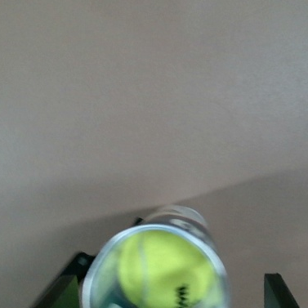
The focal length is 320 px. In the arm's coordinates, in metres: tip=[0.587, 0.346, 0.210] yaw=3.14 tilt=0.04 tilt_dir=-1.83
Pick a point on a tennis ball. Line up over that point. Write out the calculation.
Tennis ball: at (162, 274)
Where the gripper would land: (174, 255)
Offset right in the picture ≈ -0.008 m
Offset up in the picture ≈ -0.011 m
Picture right, in the arm's axes = (cos(yaw), sin(yaw)) = (cos(3.14), sin(3.14)) = (-1.000, 0.002)
Picture up, in the arm's axes = (-sin(yaw), cos(yaw)) = (-0.002, -1.000)
Move = offset right × picture right + offset up × picture up = -0.008 × (-1.000, 0.002) + (-0.011) × (-0.002, -1.000) = (0.008, 0.011) m
Goal = tip + move = (0.587, 0.346) + (0.008, 0.011) = (0.595, 0.357) m
Distance to move = √(0.008² + 0.011²) = 0.014 m
Lined up already (within 0.02 m)? 0.014 < 0.02, so yes
